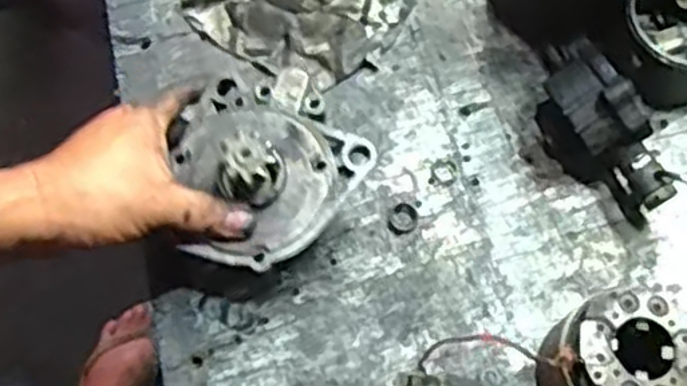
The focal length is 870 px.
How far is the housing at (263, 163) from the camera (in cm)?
56.6
